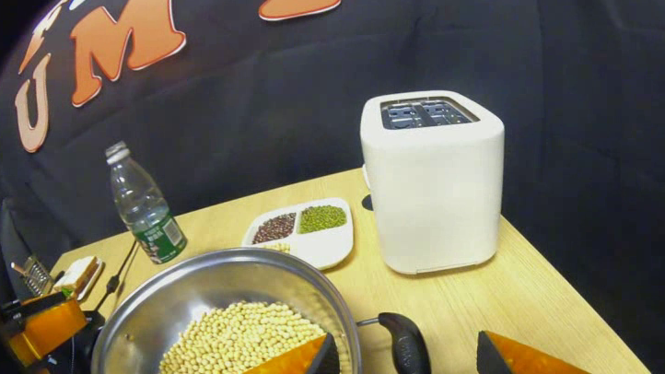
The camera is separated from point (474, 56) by 55.9 centimetres.
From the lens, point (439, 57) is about 56.8 centimetres away.
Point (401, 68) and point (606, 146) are 49.5 centimetres apart.
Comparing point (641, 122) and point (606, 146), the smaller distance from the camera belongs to point (641, 122).
